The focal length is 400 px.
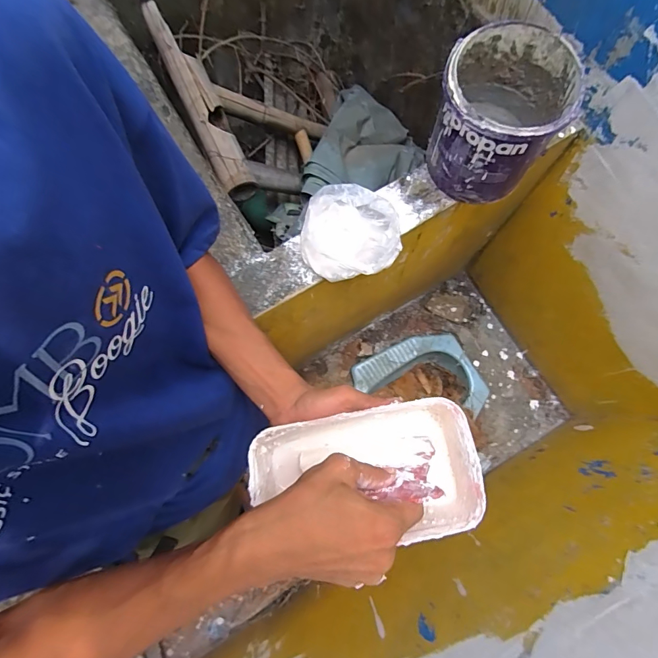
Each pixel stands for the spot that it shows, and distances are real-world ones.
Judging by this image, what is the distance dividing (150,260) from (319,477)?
0.21m

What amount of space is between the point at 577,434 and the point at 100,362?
1248 mm

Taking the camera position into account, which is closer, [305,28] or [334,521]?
[334,521]

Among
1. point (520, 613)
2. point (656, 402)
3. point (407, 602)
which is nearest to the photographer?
point (520, 613)

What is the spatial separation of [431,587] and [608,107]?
3.191 feet

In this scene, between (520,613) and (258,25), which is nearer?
(520,613)

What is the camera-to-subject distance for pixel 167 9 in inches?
38.72

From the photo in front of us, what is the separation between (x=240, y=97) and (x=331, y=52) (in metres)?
0.57

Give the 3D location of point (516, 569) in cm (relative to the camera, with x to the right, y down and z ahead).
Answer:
(34.4, 44.1, 71.2)

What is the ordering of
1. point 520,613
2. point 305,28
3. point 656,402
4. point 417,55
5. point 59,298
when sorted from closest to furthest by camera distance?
1. point 59,298
2. point 520,613
3. point 656,402
4. point 417,55
5. point 305,28

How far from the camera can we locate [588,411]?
1.22 metres

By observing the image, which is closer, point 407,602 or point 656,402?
point 407,602

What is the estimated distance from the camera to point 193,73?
88.8 centimetres

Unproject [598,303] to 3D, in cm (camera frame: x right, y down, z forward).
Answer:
(63.9, -6.1, 92.5)

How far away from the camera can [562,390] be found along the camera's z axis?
1.28 metres

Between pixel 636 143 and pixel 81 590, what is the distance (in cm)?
92.9

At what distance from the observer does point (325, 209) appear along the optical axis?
68.2 centimetres

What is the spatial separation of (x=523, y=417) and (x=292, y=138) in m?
1.17

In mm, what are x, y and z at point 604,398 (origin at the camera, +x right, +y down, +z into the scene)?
(777, 196, 1092)

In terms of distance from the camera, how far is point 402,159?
108.6cm

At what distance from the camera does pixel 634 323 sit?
0.85m

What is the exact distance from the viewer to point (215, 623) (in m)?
1.24

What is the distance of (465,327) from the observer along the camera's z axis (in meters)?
1.37
